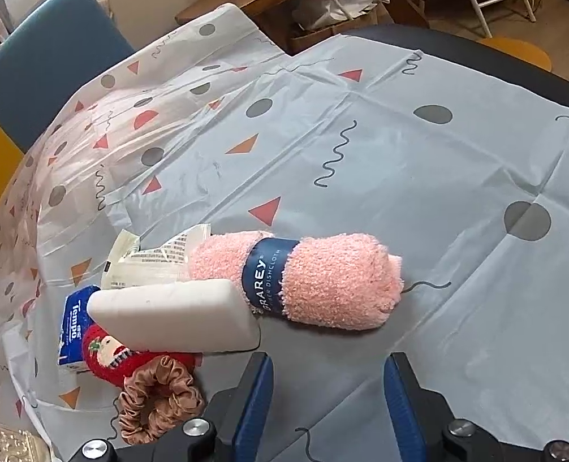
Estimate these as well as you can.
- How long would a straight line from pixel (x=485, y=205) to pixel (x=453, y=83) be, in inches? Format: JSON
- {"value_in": 5.4}
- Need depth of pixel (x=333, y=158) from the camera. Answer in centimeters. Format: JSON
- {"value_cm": 26.9}
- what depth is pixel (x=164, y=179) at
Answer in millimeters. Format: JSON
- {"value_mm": 362}
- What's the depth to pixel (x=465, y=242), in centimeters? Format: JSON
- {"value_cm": 18.2}
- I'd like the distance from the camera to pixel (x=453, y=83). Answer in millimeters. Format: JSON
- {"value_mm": 261}
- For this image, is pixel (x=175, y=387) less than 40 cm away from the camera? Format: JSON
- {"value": true}
